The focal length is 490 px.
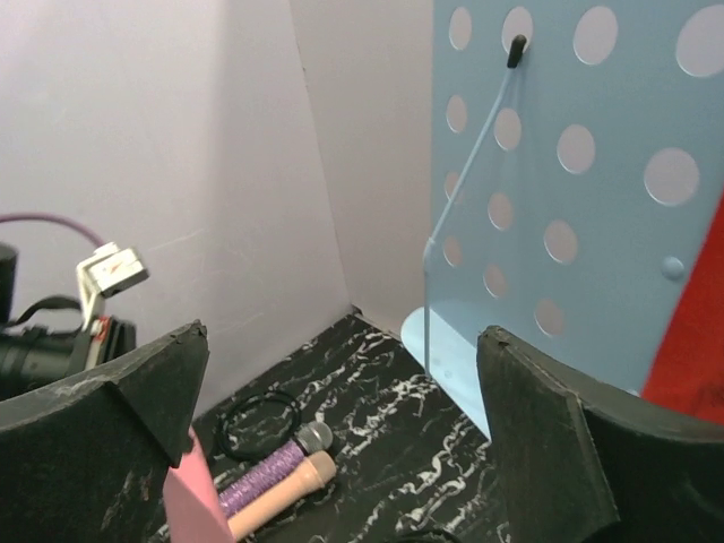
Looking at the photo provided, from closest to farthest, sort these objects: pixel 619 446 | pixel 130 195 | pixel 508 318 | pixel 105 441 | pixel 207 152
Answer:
pixel 619 446 → pixel 105 441 → pixel 508 318 → pixel 130 195 → pixel 207 152

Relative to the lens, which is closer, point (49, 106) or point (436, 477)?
point (49, 106)

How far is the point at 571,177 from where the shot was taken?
0.724 feet

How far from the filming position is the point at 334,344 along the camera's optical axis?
101.3 cm

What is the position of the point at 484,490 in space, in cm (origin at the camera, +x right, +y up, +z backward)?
(17.6, -31.4, -69.6)

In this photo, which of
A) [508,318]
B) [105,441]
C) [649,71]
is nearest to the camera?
[105,441]

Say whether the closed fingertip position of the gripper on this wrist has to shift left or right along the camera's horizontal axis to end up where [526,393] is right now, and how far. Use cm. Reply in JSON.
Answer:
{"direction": "right", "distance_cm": 4.3}

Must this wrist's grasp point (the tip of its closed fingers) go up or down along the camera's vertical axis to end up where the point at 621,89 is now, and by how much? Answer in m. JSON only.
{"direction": "up", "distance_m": 0.089}

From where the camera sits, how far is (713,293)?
165mm

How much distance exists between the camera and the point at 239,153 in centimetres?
81.2

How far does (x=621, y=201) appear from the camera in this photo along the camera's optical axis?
7.82 inches

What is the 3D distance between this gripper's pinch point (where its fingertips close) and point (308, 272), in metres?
0.858

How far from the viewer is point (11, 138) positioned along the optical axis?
0.592m

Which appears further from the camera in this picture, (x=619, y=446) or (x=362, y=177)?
(x=362, y=177)

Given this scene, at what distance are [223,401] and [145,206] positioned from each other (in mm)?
396

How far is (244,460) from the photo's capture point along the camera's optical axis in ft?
2.620

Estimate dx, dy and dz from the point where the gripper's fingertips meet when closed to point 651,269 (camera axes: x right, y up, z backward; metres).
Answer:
(0.121, 0.020, -0.043)

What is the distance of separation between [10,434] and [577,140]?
8.63 inches

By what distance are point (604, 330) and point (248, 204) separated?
72.0 centimetres

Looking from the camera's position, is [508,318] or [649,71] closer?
[649,71]

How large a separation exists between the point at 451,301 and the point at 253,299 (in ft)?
2.120

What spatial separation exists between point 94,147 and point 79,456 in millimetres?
685

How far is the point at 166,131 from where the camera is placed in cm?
72.0

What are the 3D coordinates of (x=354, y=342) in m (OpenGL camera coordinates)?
(-0.015, -0.146, -1.013)

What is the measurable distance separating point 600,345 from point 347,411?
68.3 cm

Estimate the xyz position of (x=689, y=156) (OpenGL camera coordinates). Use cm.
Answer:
(11.3, 4.0, -16.7)

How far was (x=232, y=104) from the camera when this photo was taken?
780mm
